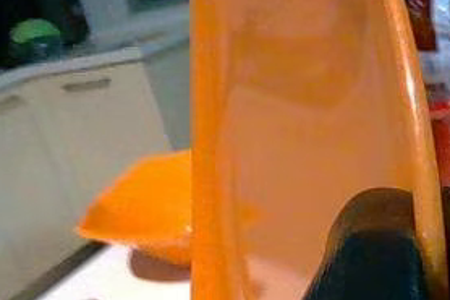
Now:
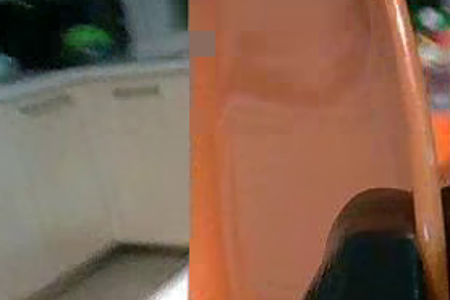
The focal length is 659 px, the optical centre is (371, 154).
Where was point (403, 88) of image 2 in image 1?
moved
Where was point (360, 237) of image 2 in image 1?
on the gripper
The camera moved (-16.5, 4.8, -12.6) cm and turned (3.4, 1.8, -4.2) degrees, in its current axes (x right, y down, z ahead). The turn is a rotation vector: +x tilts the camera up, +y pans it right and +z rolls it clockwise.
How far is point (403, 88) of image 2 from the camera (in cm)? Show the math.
Same point in image 1: it moved, so can't triangulate
Estimated depth: about 8.2 cm
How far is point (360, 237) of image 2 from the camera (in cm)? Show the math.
Same point in image 1: it moves with the camera, so can't triangulate
Estimated depth: about 7.2 cm
